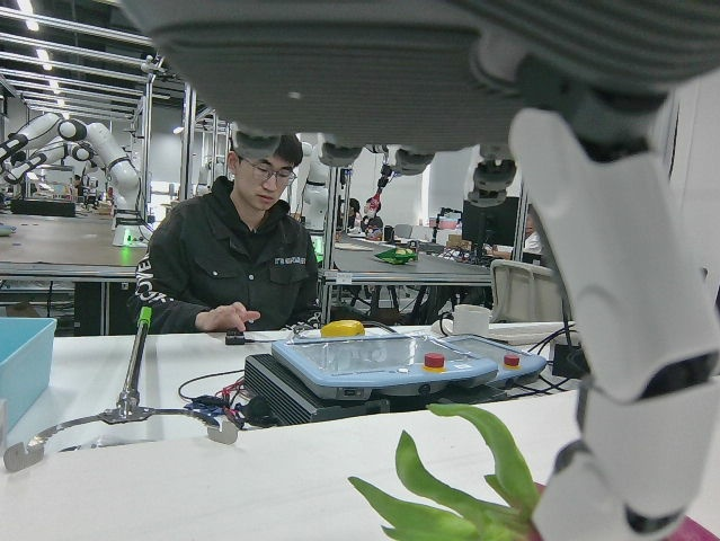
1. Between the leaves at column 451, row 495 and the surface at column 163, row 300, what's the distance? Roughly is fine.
120 centimeters
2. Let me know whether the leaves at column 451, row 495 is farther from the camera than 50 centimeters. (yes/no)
no
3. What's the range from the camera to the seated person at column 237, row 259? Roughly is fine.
149 centimeters
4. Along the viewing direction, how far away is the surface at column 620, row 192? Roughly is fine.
8 centimeters
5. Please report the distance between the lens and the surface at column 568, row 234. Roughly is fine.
8 centimeters
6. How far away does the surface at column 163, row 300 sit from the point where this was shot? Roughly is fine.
131 centimeters
